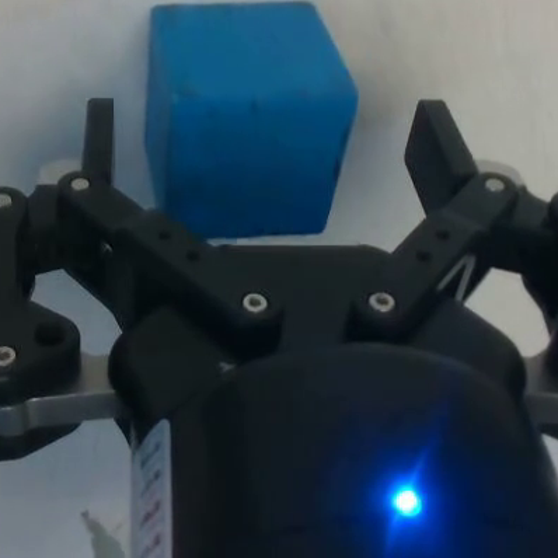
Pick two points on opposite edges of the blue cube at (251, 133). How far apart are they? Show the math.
Actual size: about 6.7 cm
Opposite edges: (248, 4), (254, 235)
Apparent size = sqrt((254 - 248)^2 + (235 - 4)^2) = 231 px
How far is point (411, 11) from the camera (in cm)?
26.1
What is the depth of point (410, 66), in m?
0.275
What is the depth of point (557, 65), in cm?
28.2
